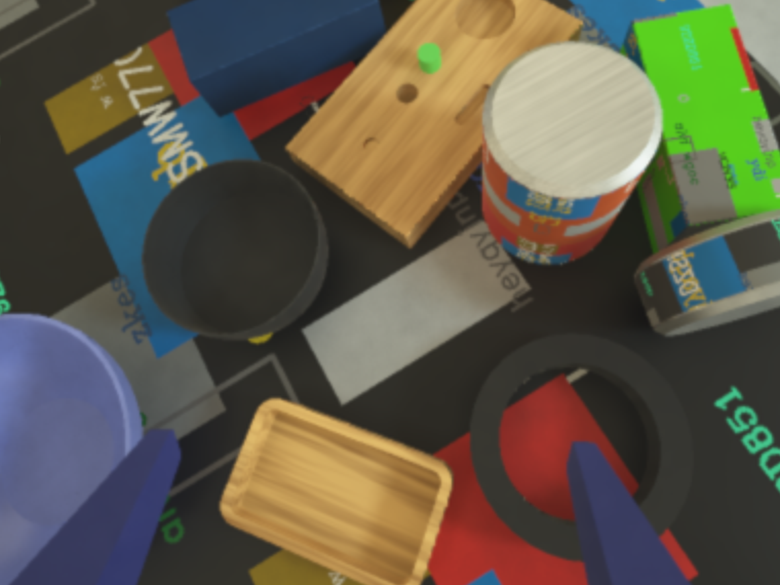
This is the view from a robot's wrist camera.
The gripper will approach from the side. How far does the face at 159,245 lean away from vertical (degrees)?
5
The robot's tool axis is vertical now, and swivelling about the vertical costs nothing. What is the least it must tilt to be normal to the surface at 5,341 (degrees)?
63
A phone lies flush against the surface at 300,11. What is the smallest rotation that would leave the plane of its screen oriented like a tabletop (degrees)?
0
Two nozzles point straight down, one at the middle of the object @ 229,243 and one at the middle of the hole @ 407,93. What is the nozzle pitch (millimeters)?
136
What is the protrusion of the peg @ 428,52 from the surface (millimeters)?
12
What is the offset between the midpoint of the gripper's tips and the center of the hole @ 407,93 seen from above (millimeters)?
199
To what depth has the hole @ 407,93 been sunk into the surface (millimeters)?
11
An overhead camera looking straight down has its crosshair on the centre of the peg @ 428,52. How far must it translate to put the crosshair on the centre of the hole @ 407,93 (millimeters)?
24
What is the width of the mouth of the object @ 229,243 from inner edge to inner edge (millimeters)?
99
